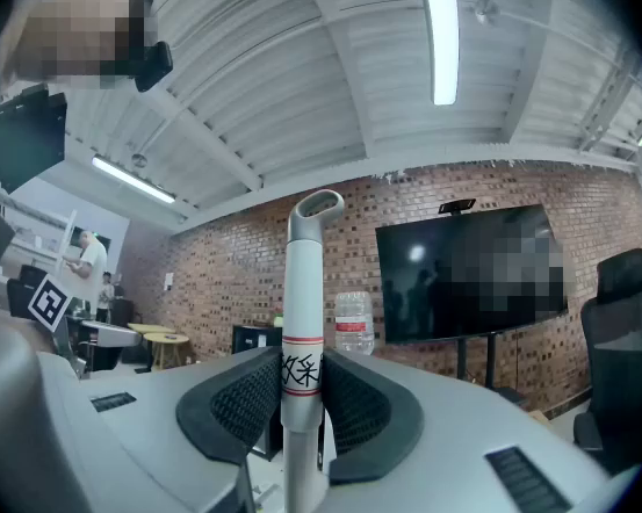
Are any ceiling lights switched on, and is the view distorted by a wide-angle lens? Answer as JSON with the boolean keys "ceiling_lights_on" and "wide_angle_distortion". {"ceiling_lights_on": true, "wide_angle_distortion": true}
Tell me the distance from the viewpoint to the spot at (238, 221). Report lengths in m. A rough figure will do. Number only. 2.2
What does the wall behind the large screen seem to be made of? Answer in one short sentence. It seems to be made of bricks.
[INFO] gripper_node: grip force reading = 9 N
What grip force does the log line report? 9 N
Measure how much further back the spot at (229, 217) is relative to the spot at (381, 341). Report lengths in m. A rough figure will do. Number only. 1.0
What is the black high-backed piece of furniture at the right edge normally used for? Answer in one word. Sitting
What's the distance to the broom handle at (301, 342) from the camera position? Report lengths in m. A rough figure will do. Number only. 0.1
